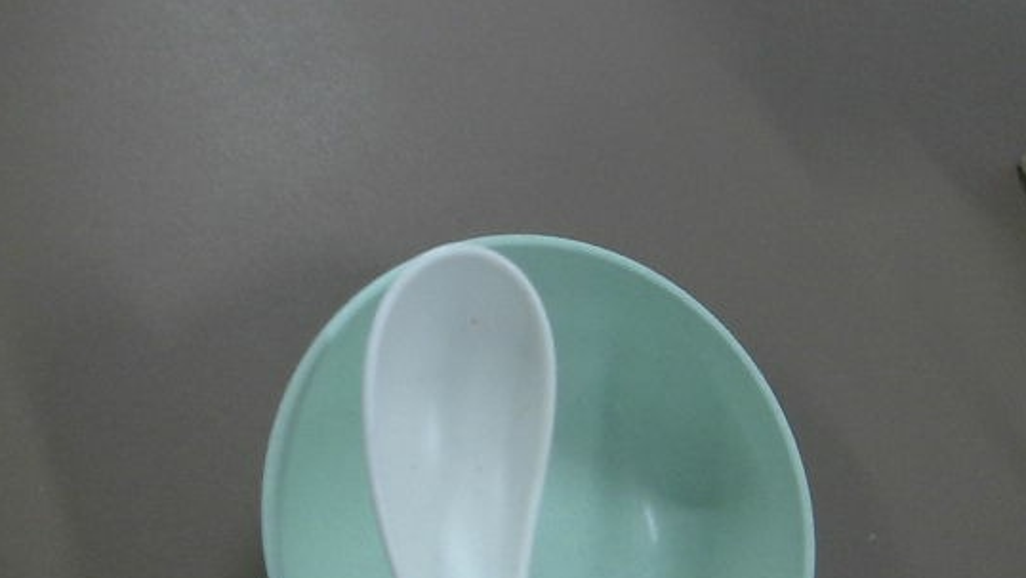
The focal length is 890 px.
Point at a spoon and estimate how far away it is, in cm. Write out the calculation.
Position in the image: (462, 378)
Edges: (378, 516), (534, 516)
Apparent span = 534 − 378 = 156 px
Actual span ≈ 2.8 cm
Depth = focal length × actual span / apparent span = 890 × 2.8 / 156 = 16.0 cm
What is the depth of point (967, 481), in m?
0.307
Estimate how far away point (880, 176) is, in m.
0.345
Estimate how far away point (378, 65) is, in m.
0.299
